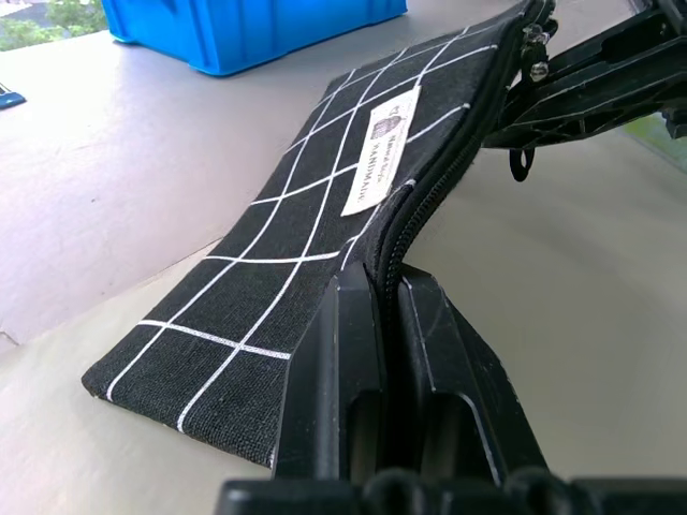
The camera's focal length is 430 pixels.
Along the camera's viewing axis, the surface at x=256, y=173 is 228 mm out.
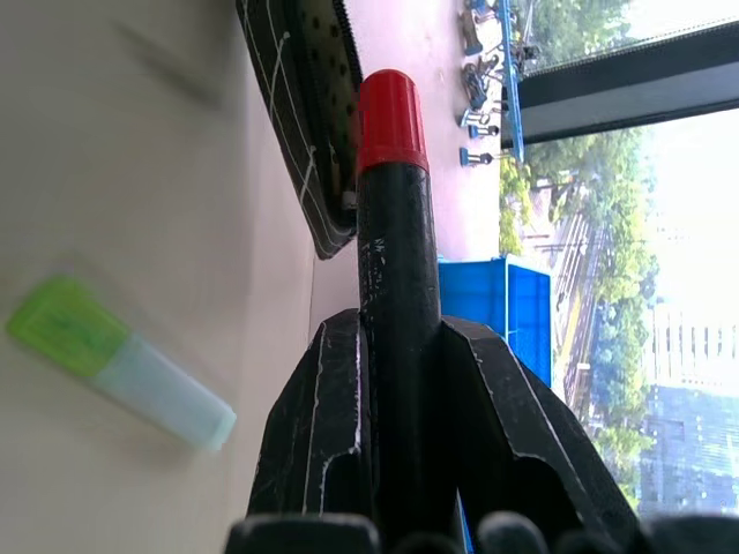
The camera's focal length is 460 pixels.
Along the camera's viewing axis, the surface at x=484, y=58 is 513 mm out.
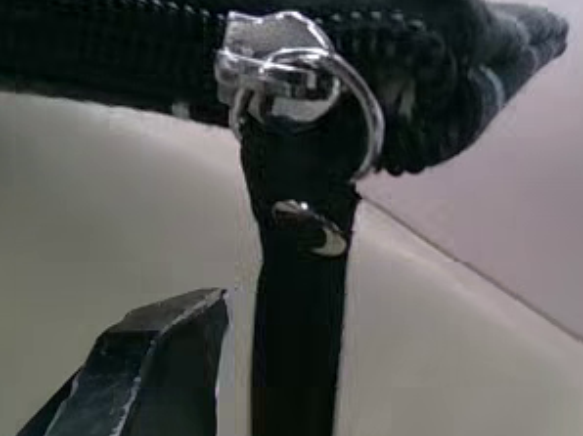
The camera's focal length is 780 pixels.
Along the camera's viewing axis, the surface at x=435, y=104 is 88 mm out.
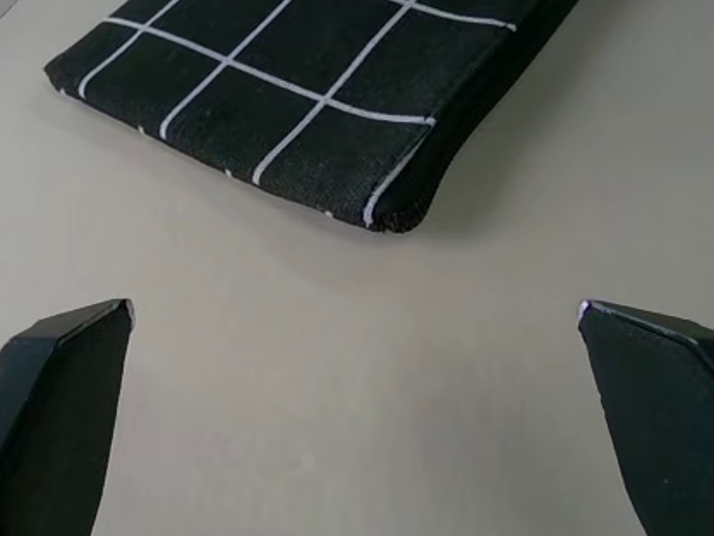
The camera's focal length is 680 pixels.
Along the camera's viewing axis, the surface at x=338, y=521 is 124 mm out.
